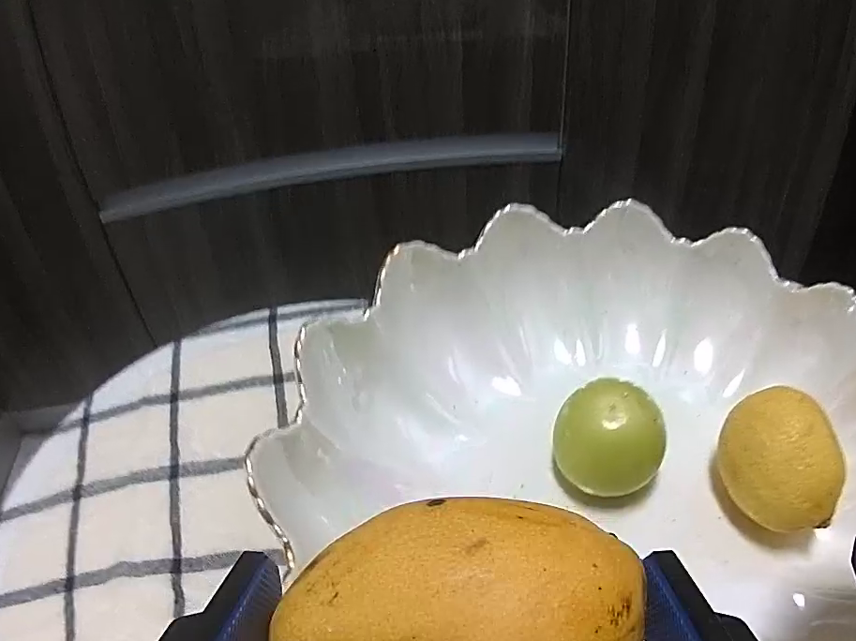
Could you estimate how far the lemon @ column 778, row 458 is from the camera?
a: 20.1 cm
b: 29.5 cm
c: 13.7 cm
d: 9.3 cm
-> a: 20.1 cm
whats closer to the camera the mango @ column 450, row 619 or the green round fruit
a: the green round fruit
b: the mango
-> b: the mango
Need depth of the white scalloped bowl from the camera.
a: 12.4 cm
b: 26.8 cm
-> b: 26.8 cm
